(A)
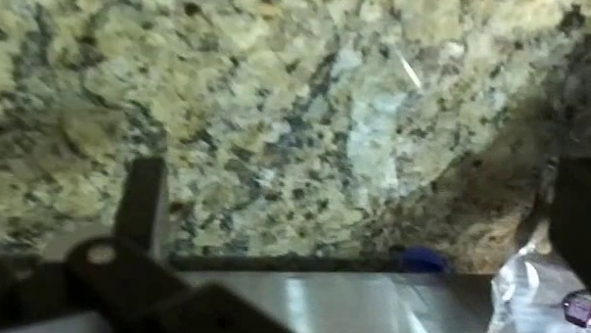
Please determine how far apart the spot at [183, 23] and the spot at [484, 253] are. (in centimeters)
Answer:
As the crow flies, the spot at [183, 23] to the spot at [484, 253] is 21.5 centimeters.
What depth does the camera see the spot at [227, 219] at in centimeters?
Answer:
The spot at [227, 219] is at a depth of 34.8 centimeters.
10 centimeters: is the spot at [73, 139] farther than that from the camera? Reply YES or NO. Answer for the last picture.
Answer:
YES
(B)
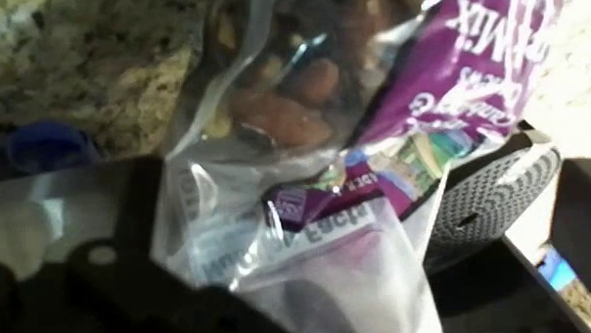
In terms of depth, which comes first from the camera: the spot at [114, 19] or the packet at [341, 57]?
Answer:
Looking at the spot at [114, 19] and the packet at [341, 57], what sits nearer the lens is the packet at [341, 57].
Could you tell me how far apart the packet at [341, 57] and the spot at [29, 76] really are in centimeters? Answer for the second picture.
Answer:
In the real scene, the packet at [341, 57] and the spot at [29, 76] are separated by 9.7 centimeters, point to point.
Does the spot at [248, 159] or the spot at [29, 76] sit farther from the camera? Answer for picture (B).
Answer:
Of the spot at [248, 159] and the spot at [29, 76], the more remote from the camera is the spot at [29, 76].
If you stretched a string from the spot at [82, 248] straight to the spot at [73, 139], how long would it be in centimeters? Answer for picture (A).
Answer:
The spot at [82, 248] and the spot at [73, 139] are 20.0 centimeters apart.
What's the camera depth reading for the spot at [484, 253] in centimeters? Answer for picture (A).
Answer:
The photo places the spot at [484, 253] at a depth of 40.0 centimeters.
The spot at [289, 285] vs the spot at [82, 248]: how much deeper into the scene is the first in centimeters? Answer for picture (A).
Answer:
The distance from the camera to the spot at [289, 285] minus the distance to the spot at [82, 248] comes out to 21.6 centimeters.
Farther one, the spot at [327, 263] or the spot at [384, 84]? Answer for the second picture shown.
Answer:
Ranking the spot at [327, 263] and the spot at [384, 84] by depth, the farther comes out as the spot at [327, 263].
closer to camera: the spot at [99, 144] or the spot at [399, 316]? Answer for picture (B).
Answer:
Comparing the spot at [99, 144] and the spot at [399, 316], the smaller distance from the camera belongs to the spot at [399, 316].
